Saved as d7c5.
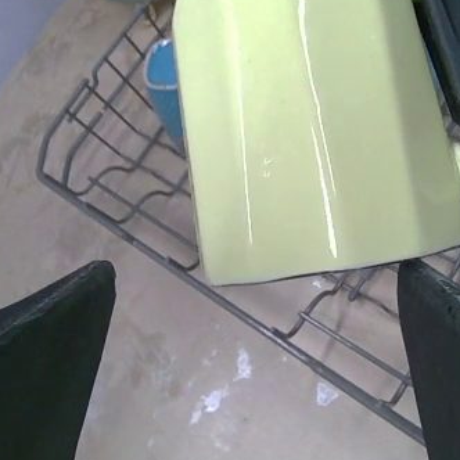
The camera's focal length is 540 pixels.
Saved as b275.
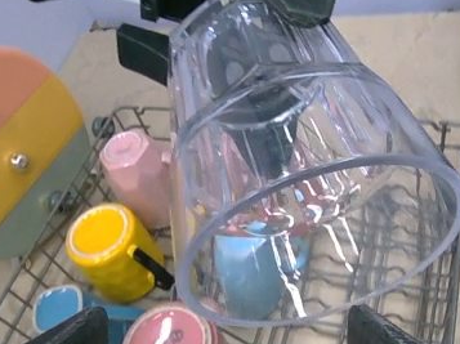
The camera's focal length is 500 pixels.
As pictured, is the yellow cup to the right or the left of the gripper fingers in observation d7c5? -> right
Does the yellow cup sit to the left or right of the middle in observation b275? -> left
